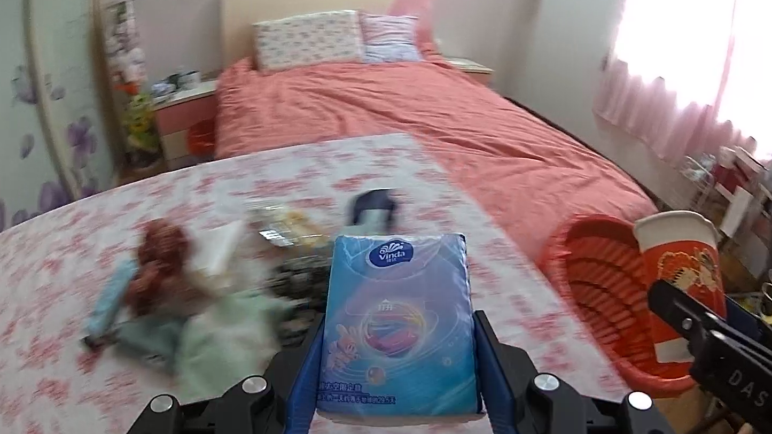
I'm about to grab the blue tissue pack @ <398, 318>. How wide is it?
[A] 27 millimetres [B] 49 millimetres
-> [B]
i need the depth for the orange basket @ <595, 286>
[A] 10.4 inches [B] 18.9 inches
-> [B]
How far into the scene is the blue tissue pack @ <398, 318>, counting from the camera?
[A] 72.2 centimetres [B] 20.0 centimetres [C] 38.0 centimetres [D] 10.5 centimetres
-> [D]
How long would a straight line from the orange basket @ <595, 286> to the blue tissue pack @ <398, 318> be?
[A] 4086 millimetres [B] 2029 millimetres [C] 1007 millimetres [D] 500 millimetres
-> [D]
